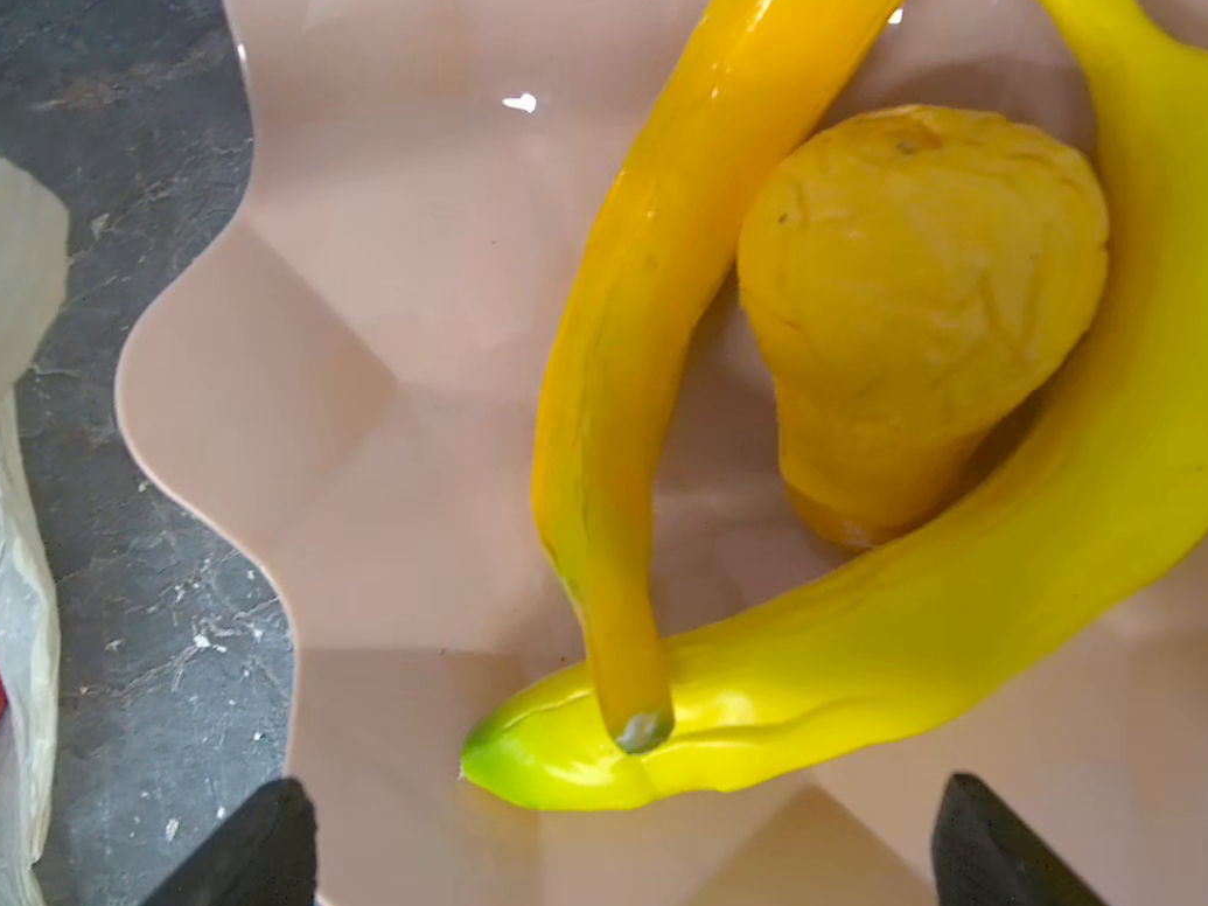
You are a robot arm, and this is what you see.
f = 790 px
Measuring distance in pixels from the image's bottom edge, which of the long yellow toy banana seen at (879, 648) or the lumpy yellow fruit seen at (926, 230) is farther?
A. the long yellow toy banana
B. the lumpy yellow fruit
B
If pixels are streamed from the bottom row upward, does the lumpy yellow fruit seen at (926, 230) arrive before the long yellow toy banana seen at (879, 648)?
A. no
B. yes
A
